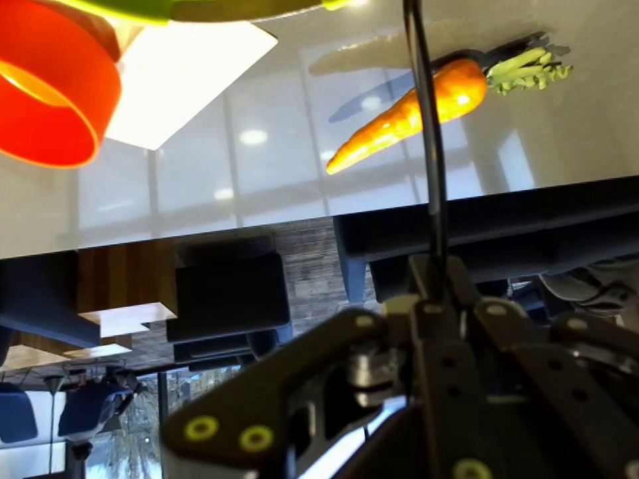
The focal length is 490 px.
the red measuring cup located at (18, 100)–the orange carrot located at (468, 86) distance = 30.0 centimeters.
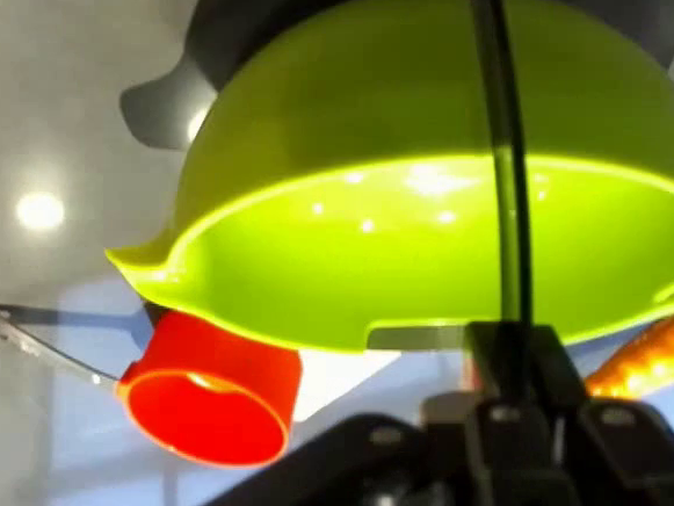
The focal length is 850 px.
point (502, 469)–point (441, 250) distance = 25.2 centimeters.
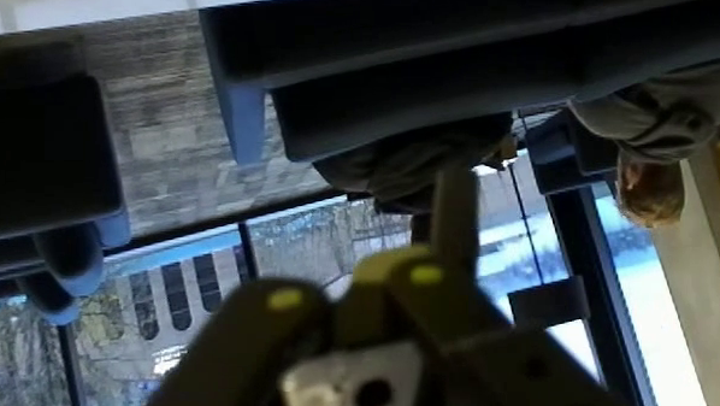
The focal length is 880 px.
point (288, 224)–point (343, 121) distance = 475.5 centimeters.
